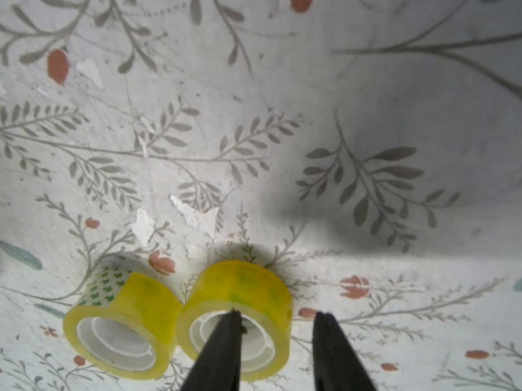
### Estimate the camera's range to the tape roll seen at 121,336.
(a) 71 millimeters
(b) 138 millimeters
b

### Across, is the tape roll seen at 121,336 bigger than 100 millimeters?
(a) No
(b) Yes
a

